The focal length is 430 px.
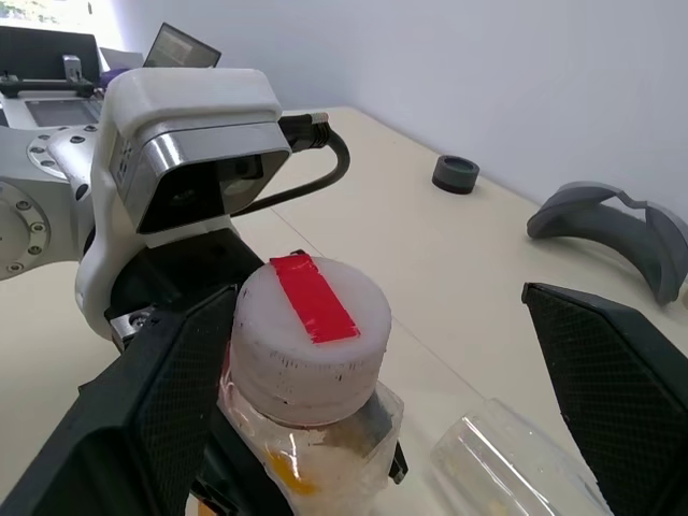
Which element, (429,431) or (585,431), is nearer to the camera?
(585,431)

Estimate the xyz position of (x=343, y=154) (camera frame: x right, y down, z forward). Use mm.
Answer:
(3, -42, 175)

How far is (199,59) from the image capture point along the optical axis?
39.57 inches

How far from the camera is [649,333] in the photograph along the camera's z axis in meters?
0.071

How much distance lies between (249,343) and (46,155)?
0.150 metres

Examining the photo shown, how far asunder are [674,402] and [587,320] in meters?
0.020

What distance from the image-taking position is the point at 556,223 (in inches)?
20.78

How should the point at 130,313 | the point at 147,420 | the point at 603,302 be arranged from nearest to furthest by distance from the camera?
the point at 147,420 → the point at 603,302 → the point at 130,313

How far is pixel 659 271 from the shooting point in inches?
18.82

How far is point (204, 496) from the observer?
4.30 inches

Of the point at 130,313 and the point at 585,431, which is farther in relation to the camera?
the point at 130,313

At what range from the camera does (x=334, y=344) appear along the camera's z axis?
0.094 m

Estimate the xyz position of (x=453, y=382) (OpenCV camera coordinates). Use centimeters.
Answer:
(9.3, 10.1, 33.3)

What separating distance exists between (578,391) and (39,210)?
19.9cm

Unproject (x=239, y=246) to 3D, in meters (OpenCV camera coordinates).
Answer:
(-0.037, -0.003, 0.162)

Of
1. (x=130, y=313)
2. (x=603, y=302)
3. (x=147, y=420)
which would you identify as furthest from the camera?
(x=130, y=313)

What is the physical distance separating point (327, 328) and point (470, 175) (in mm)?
589

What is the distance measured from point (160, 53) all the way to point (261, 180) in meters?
1.193

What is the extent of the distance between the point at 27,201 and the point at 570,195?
1.728 feet

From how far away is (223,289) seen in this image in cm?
8.7

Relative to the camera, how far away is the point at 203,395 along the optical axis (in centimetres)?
7.8

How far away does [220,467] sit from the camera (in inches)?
4.29
